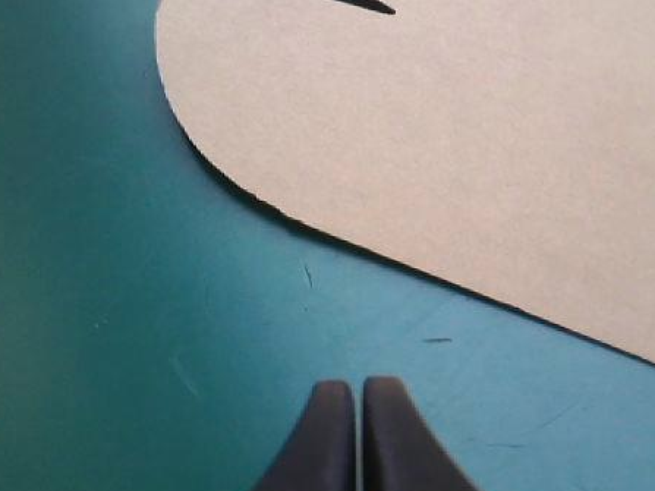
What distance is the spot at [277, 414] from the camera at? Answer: Roughly 24.8 centimeters
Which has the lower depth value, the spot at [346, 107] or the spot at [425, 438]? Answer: The spot at [425, 438]
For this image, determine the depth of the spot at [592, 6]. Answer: Roughly 30.3 centimeters
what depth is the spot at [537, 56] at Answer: Roughly 29.6 centimeters
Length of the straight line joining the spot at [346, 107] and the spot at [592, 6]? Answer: Roughly 11.3 centimeters
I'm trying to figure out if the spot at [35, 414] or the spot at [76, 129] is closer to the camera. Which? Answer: The spot at [35, 414]
